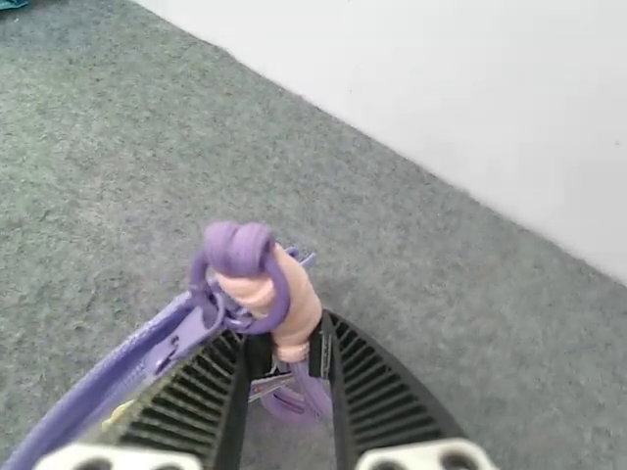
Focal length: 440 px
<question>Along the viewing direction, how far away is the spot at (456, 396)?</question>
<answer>364 millimeters.</answer>
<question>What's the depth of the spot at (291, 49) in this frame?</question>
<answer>476 millimeters.</answer>
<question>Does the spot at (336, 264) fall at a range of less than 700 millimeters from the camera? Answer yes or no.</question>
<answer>Yes.</answer>
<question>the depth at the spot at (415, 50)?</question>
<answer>414 millimeters.</answer>
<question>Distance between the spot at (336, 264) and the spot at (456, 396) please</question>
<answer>148 millimeters.</answer>
